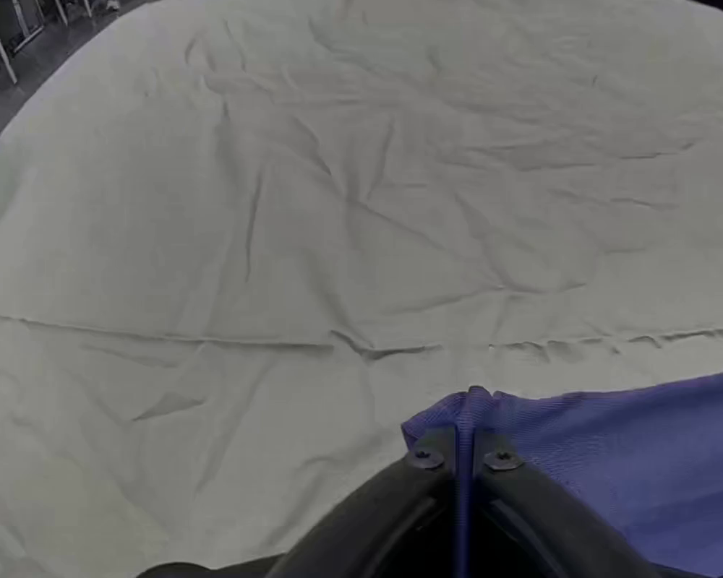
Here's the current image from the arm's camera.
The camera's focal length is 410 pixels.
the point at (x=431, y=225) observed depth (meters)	0.262
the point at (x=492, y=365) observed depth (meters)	0.209
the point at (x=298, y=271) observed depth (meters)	0.258
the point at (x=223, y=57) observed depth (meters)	0.436
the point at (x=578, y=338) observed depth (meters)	0.208
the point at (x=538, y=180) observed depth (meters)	0.272
